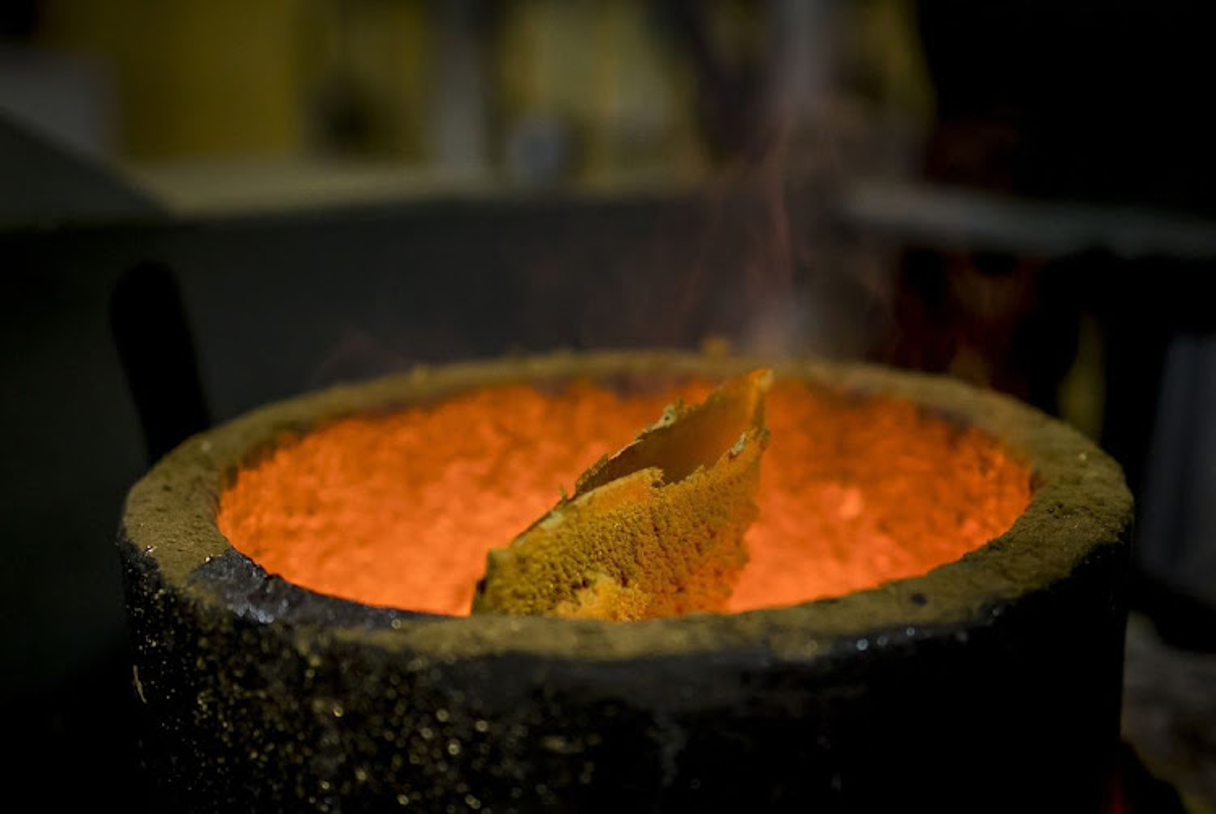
Measure the crusty slag piece seen at <646, 519> to the spot at pixel <503, 459>, straight line. In cm, please. No need to be exact. Don't use digits.
=> Thirteen centimetres.
dist the spot at pixel <837, 660> to the spot at pixel <573, 535>, in cm? No need to be exact. Don't use digits.
=> Ten centimetres.
Between the spot at pixel <573, 535> and the spot at pixel <503, 459>, what's closest to the camera?
=> The spot at pixel <573, 535>.
So how far away from us is the crusty slag piece in this picture, in cm? No need to be exact. Don't use digits.
=> Forty-eight centimetres.
